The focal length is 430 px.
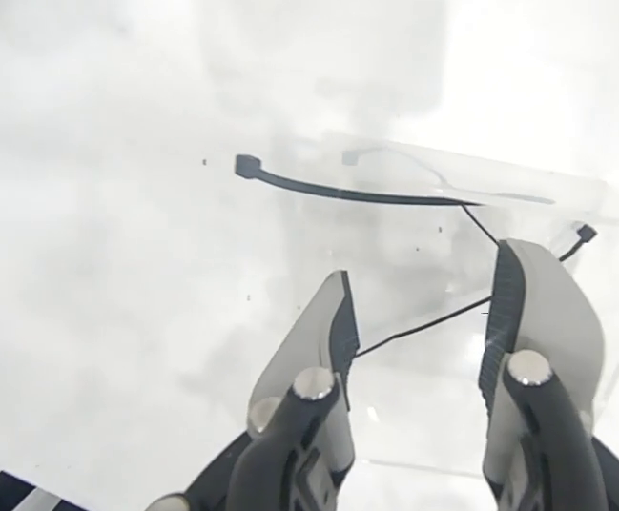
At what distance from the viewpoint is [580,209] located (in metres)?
0.12

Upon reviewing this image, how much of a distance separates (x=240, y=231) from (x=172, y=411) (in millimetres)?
95

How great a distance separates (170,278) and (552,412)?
0.468 feet

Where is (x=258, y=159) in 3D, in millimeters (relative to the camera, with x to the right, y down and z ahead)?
(-14, -31, 147)

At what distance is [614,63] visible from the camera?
0.11 meters

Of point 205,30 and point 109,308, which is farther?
point 109,308

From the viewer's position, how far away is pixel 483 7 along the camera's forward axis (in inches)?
4.45

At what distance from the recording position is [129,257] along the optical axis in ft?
0.57

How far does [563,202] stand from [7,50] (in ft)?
0.57

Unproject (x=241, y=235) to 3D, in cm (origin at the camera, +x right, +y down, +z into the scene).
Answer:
(-2.1, -0.6, 16.0)

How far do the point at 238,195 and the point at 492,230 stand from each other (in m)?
0.09

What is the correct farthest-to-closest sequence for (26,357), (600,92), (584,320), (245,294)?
(26,357) > (245,294) > (600,92) > (584,320)

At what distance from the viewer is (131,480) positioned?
0.23m

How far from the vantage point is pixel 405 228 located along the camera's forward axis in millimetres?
143

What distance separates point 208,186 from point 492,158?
9.4 centimetres

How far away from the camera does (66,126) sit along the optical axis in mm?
159

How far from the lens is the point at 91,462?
0.23 meters

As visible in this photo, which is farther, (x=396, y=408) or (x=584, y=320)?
(x=396, y=408)

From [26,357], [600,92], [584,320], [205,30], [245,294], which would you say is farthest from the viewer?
[26,357]

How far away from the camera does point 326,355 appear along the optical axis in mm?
96

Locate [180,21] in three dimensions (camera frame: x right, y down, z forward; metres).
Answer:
(-0.033, -0.066, 0.137)

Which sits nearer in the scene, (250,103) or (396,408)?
(250,103)

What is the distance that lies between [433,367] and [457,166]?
0.265ft
